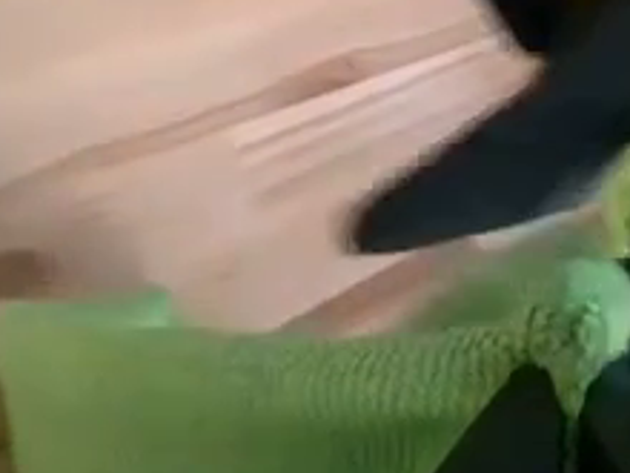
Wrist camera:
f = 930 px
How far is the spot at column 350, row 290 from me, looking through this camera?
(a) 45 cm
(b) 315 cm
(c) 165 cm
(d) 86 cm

a

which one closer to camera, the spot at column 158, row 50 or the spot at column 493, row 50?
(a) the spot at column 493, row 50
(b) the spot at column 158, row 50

b

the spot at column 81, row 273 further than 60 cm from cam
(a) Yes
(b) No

b

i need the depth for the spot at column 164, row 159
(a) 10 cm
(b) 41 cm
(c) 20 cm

b

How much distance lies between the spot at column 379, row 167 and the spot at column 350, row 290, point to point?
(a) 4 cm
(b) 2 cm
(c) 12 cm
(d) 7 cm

d

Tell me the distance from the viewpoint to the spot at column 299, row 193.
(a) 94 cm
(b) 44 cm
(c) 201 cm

b

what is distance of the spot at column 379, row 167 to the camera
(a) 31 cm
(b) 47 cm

b

